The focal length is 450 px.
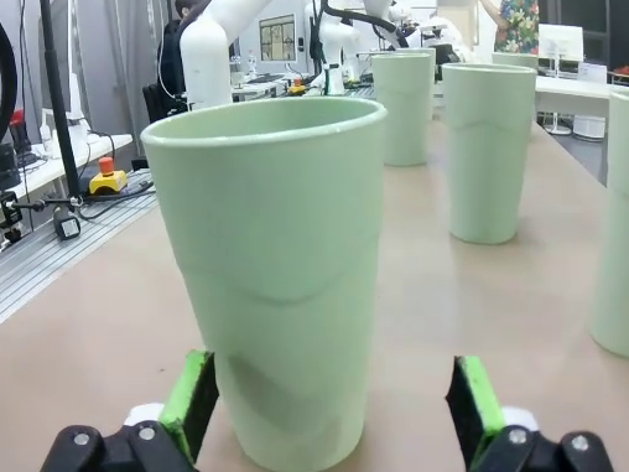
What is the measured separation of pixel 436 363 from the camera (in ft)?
0.874

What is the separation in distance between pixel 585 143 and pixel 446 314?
16.968ft

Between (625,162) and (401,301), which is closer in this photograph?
(625,162)

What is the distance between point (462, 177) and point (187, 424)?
349 millimetres

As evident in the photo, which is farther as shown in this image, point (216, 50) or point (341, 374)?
point (216, 50)

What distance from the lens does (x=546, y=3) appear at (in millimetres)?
4612

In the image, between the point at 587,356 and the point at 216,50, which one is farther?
the point at 216,50

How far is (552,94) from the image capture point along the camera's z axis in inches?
62.63

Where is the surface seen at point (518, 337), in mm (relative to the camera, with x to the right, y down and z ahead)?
(140, 70, 278)

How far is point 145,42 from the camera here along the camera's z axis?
14.007ft

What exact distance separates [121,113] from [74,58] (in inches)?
34.16

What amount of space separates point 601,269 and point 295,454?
0.740 feet

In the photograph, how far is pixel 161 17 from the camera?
4.354 meters

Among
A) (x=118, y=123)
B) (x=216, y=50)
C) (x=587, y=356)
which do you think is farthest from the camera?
(x=118, y=123)

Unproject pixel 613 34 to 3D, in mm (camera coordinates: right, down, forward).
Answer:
(3881, -2589, 4403)

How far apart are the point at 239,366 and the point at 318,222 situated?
7.0 centimetres

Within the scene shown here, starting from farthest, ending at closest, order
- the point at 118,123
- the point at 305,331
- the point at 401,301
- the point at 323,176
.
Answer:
1. the point at 118,123
2. the point at 401,301
3. the point at 305,331
4. the point at 323,176

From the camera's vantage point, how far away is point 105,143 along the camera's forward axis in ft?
3.873

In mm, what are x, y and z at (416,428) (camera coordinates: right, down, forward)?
(56, 104, 221)

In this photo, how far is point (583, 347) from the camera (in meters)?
0.257

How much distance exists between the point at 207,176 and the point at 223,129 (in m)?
0.077

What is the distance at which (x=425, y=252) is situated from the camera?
0.403 metres

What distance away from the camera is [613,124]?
215 mm
